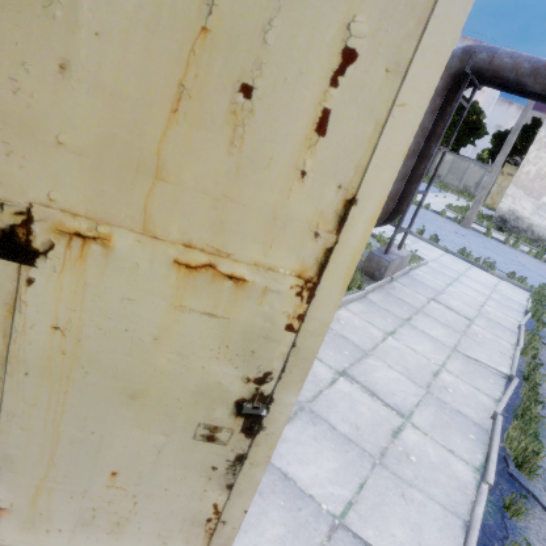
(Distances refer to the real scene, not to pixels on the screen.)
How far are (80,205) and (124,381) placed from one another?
852mm

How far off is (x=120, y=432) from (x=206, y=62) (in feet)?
5.77

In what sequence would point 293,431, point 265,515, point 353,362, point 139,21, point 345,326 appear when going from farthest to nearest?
point 345,326 > point 353,362 > point 293,431 > point 265,515 > point 139,21

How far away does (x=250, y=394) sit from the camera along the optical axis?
210 cm

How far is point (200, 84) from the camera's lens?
1.49 metres

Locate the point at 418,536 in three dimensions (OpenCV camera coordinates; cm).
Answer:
(132, 237, 385)

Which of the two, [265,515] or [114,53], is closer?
[114,53]

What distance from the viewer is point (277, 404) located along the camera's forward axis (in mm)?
2140

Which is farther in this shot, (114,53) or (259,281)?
(259,281)

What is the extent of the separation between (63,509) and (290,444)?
2.50 metres

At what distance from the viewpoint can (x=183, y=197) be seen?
1665 millimetres

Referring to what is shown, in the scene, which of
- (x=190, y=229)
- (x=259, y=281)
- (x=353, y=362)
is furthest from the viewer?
(x=353, y=362)

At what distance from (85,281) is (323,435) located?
3.65m

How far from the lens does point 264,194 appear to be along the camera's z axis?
1679mm

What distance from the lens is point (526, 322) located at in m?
10.9

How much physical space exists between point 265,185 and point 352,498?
11.7ft

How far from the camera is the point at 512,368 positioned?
24.9 feet

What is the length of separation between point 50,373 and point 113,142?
1110mm

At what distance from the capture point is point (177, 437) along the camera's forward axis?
219 cm

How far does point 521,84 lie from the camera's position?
25.2 ft

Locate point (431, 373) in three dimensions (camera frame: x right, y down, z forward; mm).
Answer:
(2557, 1604, 6731)

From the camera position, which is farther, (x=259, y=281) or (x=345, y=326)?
(x=345, y=326)

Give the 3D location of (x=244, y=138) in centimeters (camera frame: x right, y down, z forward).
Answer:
(-10, -51, 158)
